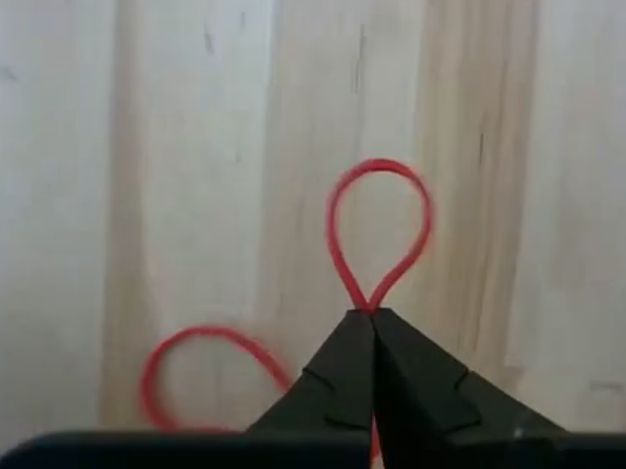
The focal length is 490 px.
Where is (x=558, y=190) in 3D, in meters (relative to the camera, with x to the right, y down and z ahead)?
(0.071, -0.013, 0.139)

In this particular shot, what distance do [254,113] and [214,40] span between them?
2.3 centimetres

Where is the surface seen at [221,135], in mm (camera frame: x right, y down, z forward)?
(-26, -28, 141)

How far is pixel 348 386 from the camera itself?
69 mm

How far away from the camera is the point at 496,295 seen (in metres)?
0.142

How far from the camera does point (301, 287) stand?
14.3 cm

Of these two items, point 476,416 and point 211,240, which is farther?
point 211,240

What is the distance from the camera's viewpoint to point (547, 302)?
14.2 centimetres

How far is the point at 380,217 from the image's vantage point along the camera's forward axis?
141 mm

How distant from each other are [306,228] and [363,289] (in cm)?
2.4

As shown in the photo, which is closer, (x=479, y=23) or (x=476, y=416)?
(x=476, y=416)

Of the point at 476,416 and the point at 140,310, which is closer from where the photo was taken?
the point at 476,416

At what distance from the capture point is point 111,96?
14.1 centimetres

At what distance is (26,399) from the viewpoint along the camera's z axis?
14.8 centimetres

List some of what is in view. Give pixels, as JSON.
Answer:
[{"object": "red rubber band", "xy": [377, 237]}]

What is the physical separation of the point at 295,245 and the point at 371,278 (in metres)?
0.024

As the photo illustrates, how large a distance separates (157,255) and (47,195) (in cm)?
3.6

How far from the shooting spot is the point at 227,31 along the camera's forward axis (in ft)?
0.457
